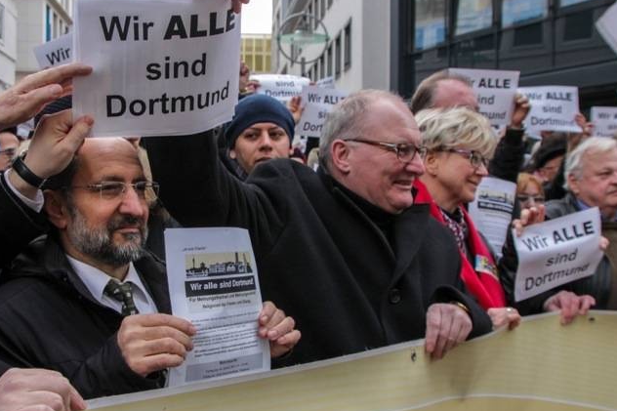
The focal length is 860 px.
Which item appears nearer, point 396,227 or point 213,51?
point 213,51

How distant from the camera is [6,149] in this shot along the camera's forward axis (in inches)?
168

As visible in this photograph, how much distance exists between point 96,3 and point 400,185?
4.19 ft

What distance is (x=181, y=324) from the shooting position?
6.12 ft

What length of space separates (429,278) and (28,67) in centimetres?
3878

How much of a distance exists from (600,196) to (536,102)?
3.32 metres

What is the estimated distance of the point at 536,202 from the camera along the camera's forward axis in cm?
560

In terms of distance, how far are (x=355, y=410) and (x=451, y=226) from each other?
1434 mm

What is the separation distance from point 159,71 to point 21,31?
1556 inches

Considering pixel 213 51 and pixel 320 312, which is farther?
pixel 320 312

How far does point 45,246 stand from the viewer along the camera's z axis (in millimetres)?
2455

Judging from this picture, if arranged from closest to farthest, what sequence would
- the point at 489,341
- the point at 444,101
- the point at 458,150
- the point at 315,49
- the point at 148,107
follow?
the point at 148,107, the point at 489,341, the point at 458,150, the point at 444,101, the point at 315,49

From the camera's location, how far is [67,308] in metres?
2.28

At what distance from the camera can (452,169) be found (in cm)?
339

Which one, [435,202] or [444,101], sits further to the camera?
[444,101]

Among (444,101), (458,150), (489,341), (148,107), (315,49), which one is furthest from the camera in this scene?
(315,49)

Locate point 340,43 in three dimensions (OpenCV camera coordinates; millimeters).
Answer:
(1057, -5492, 29388)

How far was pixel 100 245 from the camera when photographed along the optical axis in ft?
7.86

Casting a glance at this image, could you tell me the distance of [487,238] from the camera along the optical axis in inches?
157

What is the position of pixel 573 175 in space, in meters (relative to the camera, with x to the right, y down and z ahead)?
(1.28, -0.14, 4.27)

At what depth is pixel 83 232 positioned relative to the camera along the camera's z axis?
240cm

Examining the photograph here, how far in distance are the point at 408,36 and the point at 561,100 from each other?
54.6 ft

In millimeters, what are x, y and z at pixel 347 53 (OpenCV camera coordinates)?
(1223, -4897, 27891)
